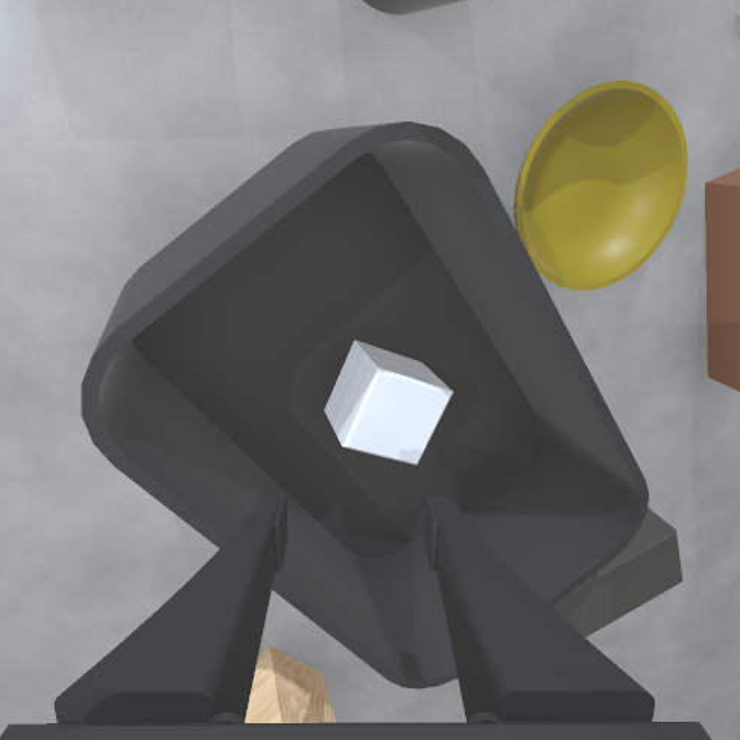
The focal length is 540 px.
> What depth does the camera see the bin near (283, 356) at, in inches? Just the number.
10.0
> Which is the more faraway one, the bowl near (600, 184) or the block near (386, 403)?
bowl
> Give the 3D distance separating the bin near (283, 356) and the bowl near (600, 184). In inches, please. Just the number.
7.0
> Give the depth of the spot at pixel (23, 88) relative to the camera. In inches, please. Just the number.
7.5
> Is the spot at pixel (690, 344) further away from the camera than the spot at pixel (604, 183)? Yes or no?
Yes.
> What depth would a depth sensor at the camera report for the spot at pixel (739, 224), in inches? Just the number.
11.2
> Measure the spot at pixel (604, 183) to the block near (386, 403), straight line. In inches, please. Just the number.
6.2
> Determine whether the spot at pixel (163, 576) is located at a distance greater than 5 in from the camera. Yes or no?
Yes.
